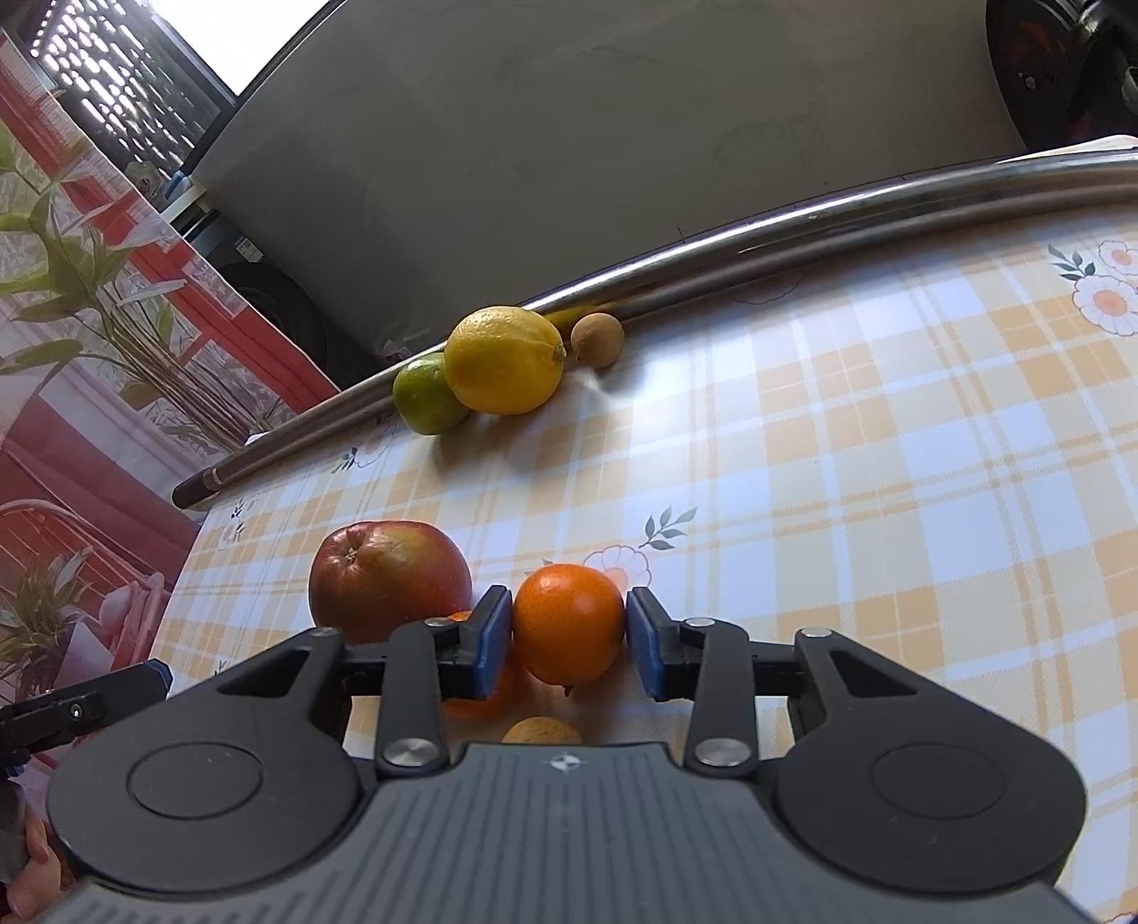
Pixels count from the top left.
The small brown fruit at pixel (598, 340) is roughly 2.7 centimeters across.
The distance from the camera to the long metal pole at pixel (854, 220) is 20.2 centimeters.
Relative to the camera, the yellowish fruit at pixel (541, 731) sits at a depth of 13.7 centimeters.
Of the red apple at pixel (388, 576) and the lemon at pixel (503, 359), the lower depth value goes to the red apple.
